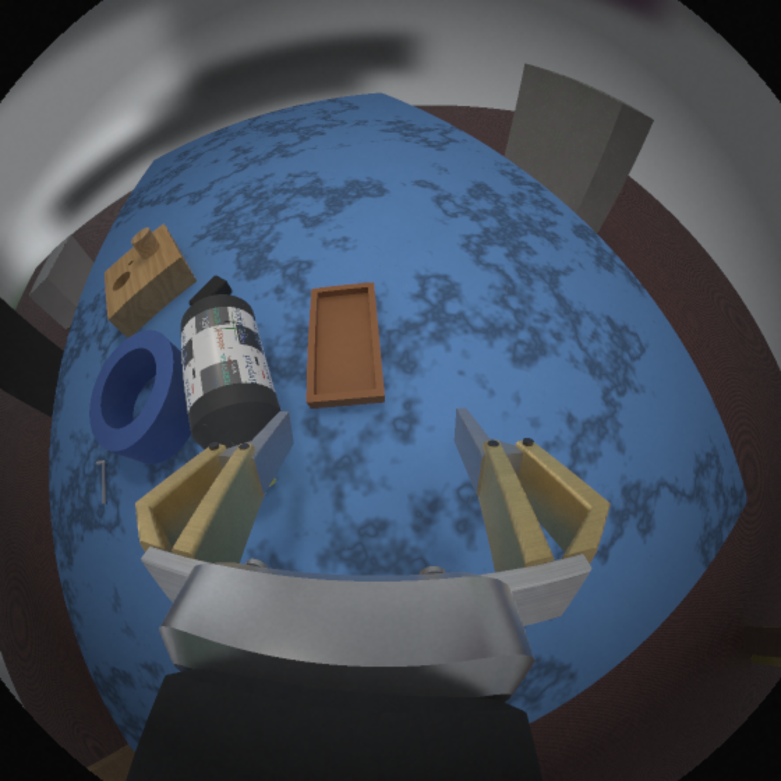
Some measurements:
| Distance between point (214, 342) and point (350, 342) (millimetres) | 112 |
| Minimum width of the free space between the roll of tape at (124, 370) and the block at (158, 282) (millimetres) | 68 |
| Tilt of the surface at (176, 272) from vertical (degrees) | 1 |
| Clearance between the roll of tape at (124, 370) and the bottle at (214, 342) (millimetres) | 6 |
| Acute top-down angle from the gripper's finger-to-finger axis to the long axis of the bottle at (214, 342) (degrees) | 66 |
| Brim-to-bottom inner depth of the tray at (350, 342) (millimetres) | 8 |
